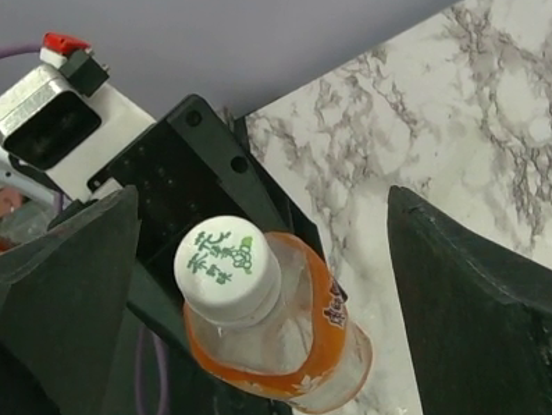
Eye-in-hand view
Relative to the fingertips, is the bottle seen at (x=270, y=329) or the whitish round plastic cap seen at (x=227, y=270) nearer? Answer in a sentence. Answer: From the fingertips, the nearer of the bottle seen at (x=270, y=329) and the whitish round plastic cap seen at (x=227, y=270) is the whitish round plastic cap.
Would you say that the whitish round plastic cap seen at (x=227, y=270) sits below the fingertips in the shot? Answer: Yes.
